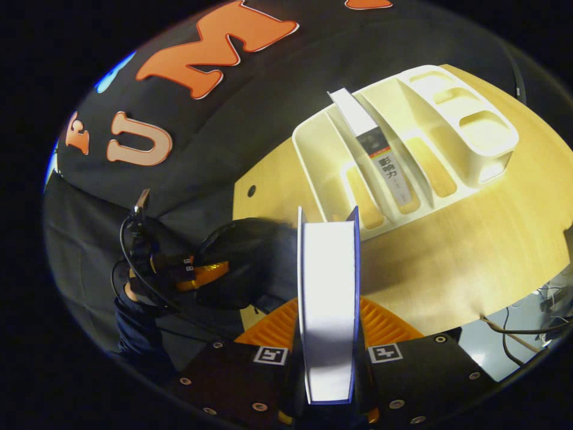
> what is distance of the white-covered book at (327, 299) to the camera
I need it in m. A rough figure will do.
0.09 m.
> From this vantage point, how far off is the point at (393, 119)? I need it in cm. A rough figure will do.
32 cm.
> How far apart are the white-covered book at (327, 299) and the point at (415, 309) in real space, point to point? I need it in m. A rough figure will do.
0.31 m.
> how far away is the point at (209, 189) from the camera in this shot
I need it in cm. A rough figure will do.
93 cm.
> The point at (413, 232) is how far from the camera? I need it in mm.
312 mm.
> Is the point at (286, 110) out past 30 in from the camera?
No.
